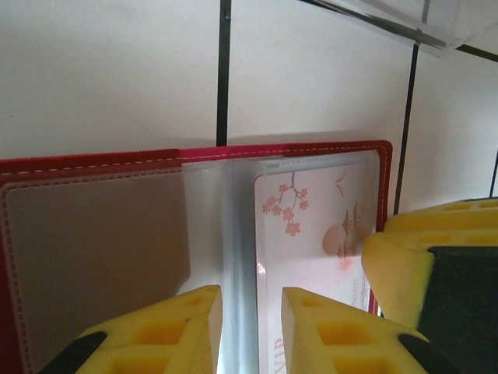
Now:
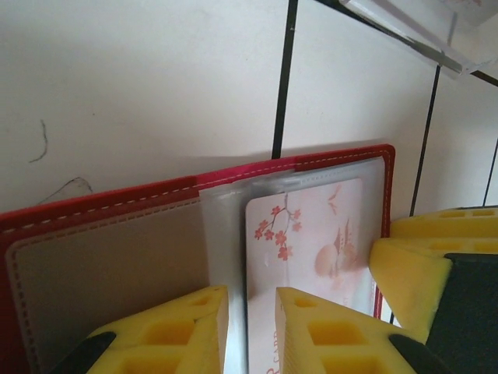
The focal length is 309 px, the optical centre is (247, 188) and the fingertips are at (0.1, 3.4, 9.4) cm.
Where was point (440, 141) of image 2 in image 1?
[432, 125]
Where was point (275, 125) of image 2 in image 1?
[218, 113]
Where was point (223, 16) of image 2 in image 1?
[147, 11]
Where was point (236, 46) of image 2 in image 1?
[163, 39]
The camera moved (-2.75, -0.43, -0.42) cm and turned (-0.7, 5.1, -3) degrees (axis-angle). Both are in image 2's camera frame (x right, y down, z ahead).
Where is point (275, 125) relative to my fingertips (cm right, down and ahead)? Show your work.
Same point in image 1: (218, 113)
Lens distortion: small
Corrected for the turn = (218, 113) rotated by (0.7, -5.1, 3) degrees = (194, 106)
Disparity in x = 194 − 275 = -81 px
Pixels from centre = 194 − 247 = -53 px
Depth = (focal length × move right − pixels from centre × move ahead) / disparity = (309 × (-2.75) − (-53) × (-0.42)) / (-81) = (-849.75 − 22.26) / (-81) = -872.01 / (-81) = 10.8 cm
Right of the camera = (x − centre x) × depth / focal length = (275 − 247) × 10.8 / 309 = 1.0 cm
Down from the camera = (y − centre y) × depth / focal length = (125 − 188) × 10.8 / 309 = -2.2 cm
Offset = (right, down, depth) − fingertips = (1.0, -2.2, 10.8) − (0.1, 3.4, 9.4) = (0.9, -5.6, 1.4) cm
Between the fingers? no
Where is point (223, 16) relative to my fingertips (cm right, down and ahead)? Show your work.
Same point in image 1: (147, 11)
Lens distortion: small
Corrected for the turn = (147, 11) rotated by (0.7, -5.1, 3) degrees = (125, -6)
Disparity in x = 125 − 223 = -98 px
Pixels from centre = 125 − 247 = -122 px
Depth = (focal length × move right − pixels from centre × move ahead) / disparity = (309 × (-2.75) − (-122) × (-0.42)) / (-98) = (-849.75 − 51.24) / (-98) = -900.99 / (-98) = 9.2 cm
Right of the camera = (x − centre x) × depth / focal length = (223 − 247) × 9.2 / 309 = -0.7 cm
Down from the camera = (y − centre y) × depth / focal length = (16 − 188) × 9.2 / 309 = -5.1 cm
Offset = (right, down, depth) − fingertips = (-0.7, -5.1, 9.2) − (0.1, 3.4, 9.4) = (-0.8, -8.5, -0.2) cm
Between the fingers? no
